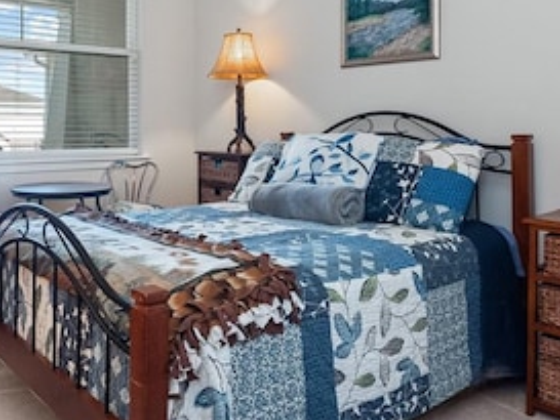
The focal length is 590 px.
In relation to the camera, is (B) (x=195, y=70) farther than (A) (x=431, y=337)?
Yes

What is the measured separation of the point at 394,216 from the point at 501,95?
0.83 m

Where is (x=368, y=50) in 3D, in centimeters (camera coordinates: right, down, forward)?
(49, -94, 345)

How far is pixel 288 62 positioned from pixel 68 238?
2.52 metres

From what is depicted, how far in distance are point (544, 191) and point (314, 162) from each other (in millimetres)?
1013

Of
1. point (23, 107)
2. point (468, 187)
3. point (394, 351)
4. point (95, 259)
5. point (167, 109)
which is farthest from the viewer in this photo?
point (167, 109)

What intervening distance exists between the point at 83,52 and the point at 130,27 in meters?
0.45

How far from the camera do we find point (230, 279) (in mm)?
1682

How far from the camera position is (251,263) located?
182cm

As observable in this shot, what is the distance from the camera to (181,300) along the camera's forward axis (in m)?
1.52

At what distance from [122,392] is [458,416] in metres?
1.52

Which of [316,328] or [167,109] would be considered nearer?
[316,328]

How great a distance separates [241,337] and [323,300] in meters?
0.36

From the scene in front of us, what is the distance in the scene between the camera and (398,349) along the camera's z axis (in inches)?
85.8

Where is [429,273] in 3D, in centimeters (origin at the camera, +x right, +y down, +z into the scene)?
(51, 21, 232)

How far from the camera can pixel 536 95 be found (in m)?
2.91

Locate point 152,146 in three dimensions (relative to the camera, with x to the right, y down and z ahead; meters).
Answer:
(-1.00, -0.50, 4.41)

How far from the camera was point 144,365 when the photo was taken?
1378mm

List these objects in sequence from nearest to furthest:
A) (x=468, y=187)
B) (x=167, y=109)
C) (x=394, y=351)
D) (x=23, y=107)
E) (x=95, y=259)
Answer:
1. (x=95, y=259)
2. (x=394, y=351)
3. (x=468, y=187)
4. (x=23, y=107)
5. (x=167, y=109)

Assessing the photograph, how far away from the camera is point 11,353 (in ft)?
7.03

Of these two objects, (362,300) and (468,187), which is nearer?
(362,300)

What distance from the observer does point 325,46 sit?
3675mm

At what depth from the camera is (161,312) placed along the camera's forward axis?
1.36 meters
